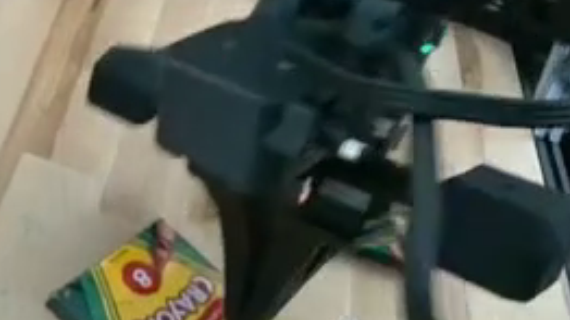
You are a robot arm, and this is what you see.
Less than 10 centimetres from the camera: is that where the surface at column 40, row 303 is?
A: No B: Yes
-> A: No
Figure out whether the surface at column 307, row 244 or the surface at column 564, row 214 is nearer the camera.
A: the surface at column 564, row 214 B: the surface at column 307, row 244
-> A: the surface at column 564, row 214
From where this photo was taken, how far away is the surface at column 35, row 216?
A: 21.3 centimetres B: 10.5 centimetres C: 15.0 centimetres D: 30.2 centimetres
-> D: 30.2 centimetres
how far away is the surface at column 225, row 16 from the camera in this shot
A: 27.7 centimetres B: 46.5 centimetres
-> B: 46.5 centimetres
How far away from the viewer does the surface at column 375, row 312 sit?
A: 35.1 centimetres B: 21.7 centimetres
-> A: 35.1 centimetres
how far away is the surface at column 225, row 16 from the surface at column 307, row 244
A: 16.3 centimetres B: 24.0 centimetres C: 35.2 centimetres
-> B: 24.0 centimetres
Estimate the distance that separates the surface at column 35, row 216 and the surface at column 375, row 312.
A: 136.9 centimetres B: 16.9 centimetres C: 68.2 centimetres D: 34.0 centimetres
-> B: 16.9 centimetres
